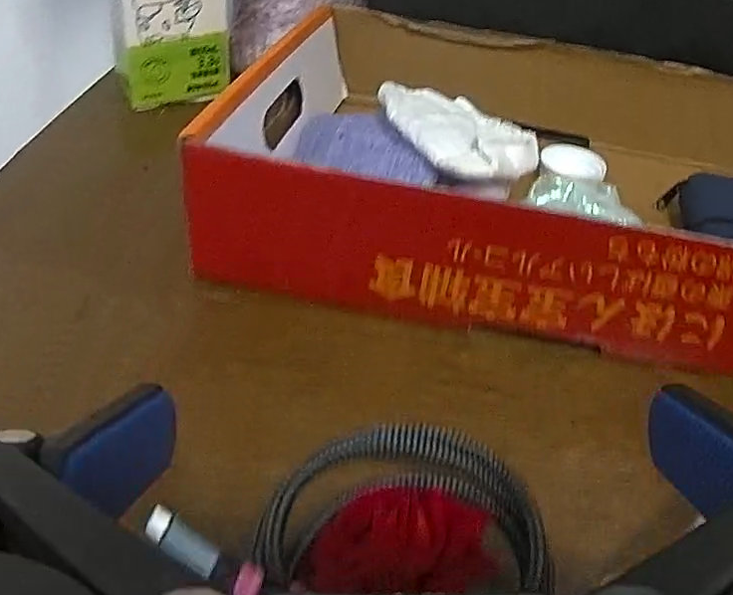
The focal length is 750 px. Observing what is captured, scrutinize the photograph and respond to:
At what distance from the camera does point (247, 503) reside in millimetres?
243

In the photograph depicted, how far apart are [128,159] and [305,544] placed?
0.29 meters

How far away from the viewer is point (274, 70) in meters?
0.38

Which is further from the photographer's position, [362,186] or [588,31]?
[588,31]

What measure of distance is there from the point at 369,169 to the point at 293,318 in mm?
81

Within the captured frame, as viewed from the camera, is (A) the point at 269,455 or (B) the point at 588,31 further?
(B) the point at 588,31

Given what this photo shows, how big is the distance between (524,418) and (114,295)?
18.6 cm

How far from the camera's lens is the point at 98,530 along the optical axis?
0.08 meters

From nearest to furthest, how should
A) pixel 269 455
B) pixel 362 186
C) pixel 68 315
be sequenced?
1. pixel 269 455
2. pixel 362 186
3. pixel 68 315

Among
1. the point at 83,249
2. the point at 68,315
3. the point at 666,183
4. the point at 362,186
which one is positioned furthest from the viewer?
the point at 666,183

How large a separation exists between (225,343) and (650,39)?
0.34 m

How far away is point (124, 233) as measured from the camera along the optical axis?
1.192 feet

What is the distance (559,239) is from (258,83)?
0.17m

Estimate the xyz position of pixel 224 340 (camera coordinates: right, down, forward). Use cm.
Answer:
(-5.9, 1.9, 30.7)

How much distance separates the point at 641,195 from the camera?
430 mm

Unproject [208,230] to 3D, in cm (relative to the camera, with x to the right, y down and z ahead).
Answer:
(-6.9, -2.8, 31.7)

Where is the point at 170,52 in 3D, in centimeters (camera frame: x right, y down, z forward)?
(-13.2, -16.0, 46.2)

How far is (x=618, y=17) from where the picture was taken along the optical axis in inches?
17.47

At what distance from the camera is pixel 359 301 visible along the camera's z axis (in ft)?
1.06

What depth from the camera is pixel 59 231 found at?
359mm

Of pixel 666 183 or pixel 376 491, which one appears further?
pixel 666 183

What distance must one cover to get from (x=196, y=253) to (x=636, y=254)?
0.618 ft

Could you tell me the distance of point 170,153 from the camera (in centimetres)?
43.1
